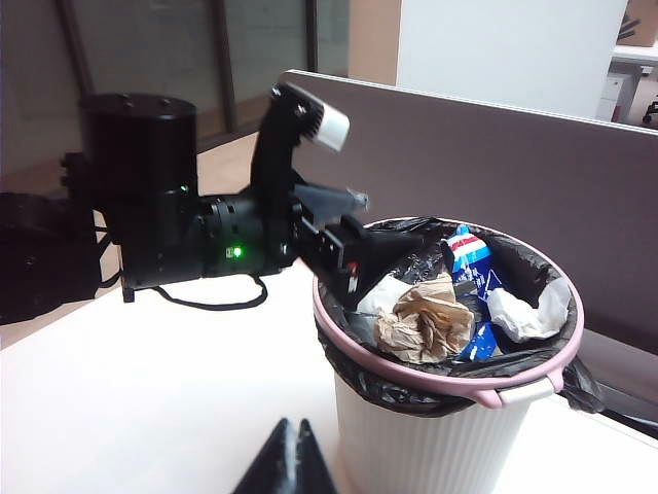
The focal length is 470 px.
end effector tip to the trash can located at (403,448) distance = 36.3 centimeters
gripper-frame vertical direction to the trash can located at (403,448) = down
